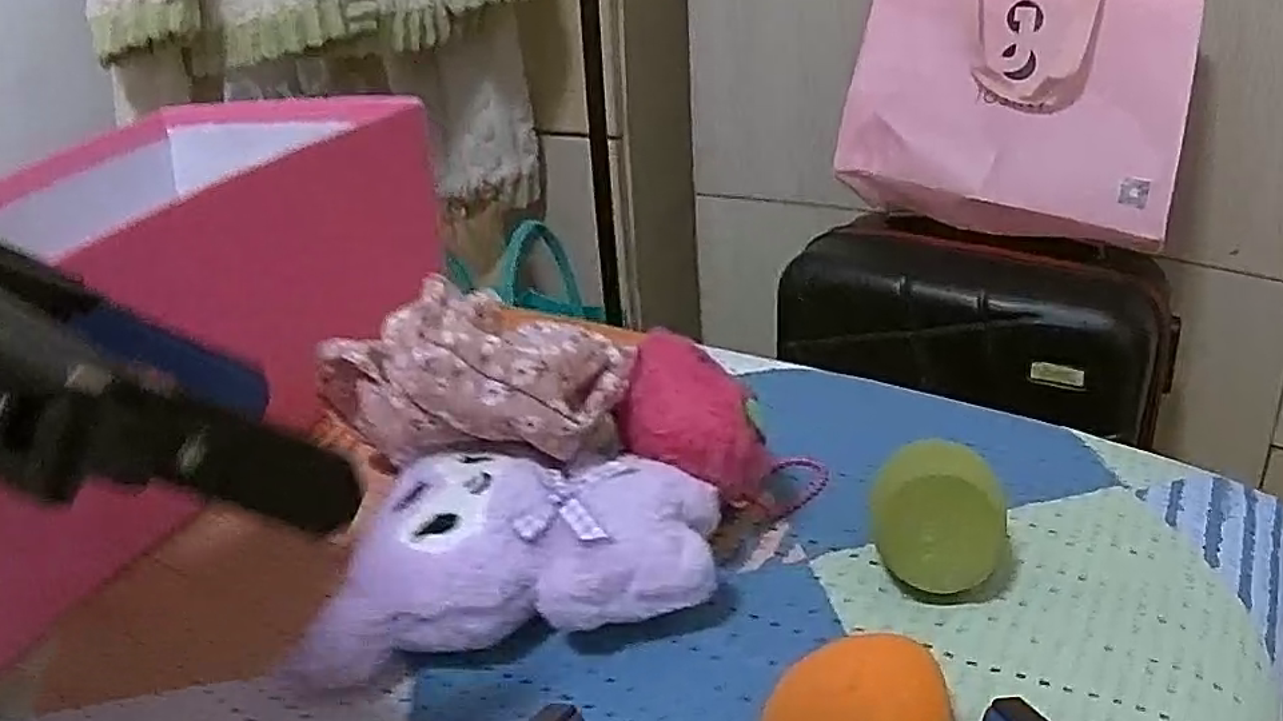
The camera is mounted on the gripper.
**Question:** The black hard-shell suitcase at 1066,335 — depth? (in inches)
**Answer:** Roughly 32.3 inches

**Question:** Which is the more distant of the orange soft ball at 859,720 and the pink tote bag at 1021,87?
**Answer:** The pink tote bag

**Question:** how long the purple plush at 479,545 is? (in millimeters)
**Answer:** Roughly 106 millimeters

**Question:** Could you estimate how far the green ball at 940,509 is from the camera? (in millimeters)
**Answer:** Roughly 273 millimeters

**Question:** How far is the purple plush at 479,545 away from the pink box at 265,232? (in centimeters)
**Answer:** Roughly 16.9 centimeters

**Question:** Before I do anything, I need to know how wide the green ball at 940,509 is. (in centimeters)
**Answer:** Roughly 3.8 centimeters

